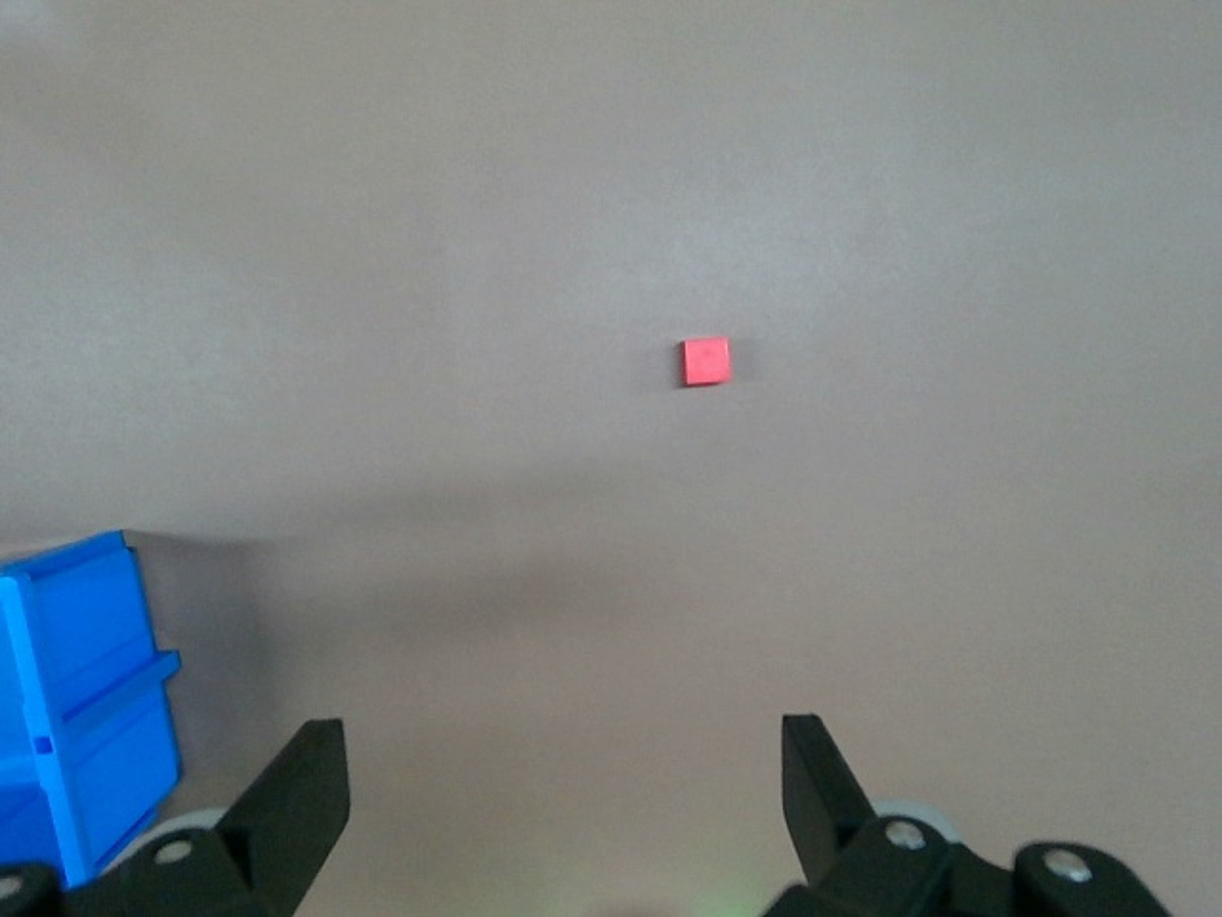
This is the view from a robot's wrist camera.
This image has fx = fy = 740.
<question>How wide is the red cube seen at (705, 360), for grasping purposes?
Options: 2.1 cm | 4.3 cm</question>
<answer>4.3 cm</answer>
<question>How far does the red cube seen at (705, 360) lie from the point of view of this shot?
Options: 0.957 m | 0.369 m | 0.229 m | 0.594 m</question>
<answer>0.594 m</answer>
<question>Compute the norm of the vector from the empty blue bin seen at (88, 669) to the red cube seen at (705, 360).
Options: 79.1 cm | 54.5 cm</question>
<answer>54.5 cm</answer>
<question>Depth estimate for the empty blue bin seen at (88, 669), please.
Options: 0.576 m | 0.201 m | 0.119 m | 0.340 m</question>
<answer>0.576 m</answer>
